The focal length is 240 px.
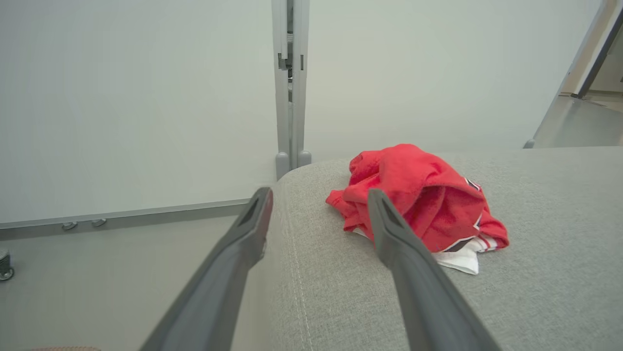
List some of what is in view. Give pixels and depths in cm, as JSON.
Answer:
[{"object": "seat", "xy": [536, 273], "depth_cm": 21.7}]

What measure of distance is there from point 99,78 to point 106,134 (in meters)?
0.132

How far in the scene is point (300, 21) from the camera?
52.9 cm

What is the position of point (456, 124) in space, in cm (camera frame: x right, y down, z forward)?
(46.4, -16.0, 76.1)

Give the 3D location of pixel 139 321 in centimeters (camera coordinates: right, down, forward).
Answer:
(-36.7, 31.5, 49.1)

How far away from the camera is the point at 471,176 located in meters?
0.373

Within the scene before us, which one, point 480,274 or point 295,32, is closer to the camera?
point 480,274

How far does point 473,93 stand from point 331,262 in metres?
0.741

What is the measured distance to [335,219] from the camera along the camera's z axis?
0.300 metres

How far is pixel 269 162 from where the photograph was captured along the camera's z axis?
694 millimetres

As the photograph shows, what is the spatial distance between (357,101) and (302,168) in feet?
1.070

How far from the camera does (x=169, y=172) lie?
0.638 metres

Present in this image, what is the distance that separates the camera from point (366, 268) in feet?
0.775

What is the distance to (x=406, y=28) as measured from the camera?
0.577m

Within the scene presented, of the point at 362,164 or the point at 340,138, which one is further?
the point at 340,138

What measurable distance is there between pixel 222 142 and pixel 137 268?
389 millimetres

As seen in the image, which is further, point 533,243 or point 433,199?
point 533,243

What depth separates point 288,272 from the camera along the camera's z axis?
0.268 metres
